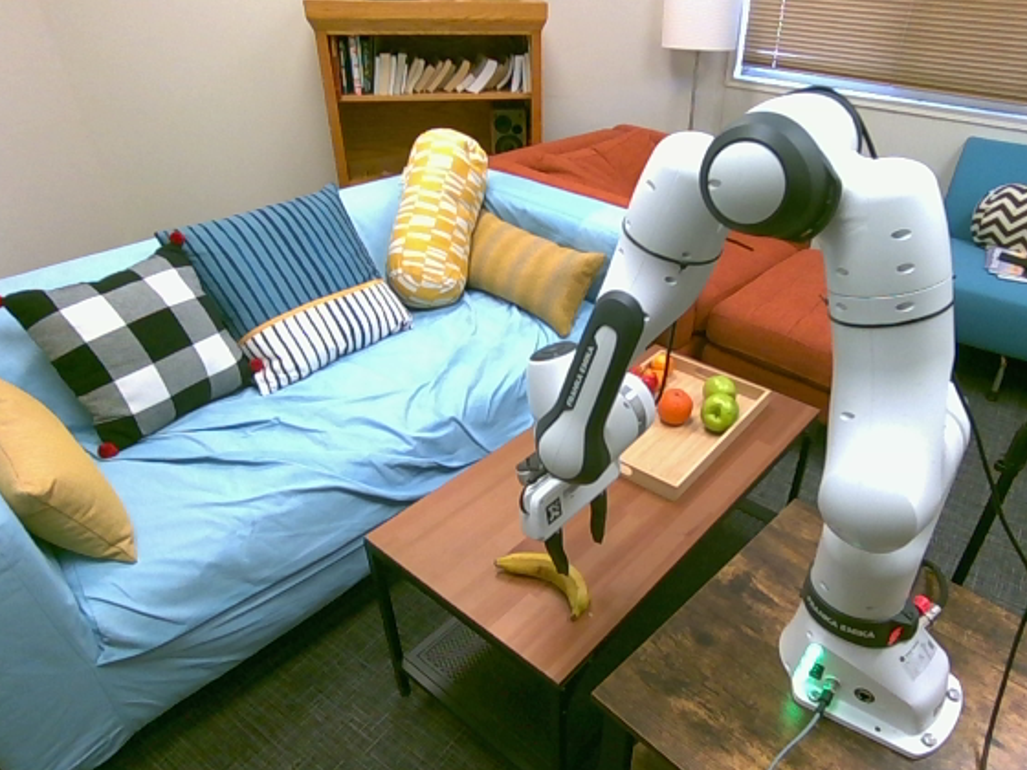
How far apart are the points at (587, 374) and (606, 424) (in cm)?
6.8
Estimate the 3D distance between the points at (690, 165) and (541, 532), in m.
0.529
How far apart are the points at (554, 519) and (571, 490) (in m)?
0.050
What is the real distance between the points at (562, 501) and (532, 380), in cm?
18.5
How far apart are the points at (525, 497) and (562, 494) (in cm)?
6.6
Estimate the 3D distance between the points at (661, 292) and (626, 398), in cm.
18.5
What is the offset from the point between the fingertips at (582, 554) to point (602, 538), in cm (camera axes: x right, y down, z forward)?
3.2, -2.2, 1.7
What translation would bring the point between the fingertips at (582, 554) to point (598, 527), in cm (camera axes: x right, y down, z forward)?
2.6, -4.1, 0.9
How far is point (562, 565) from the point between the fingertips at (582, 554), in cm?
5.4
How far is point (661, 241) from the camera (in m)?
0.731
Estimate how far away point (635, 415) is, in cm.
90.7
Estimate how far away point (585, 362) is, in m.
0.801
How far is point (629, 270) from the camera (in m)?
0.767
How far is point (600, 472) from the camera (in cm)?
85.9
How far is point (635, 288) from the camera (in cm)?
76.5
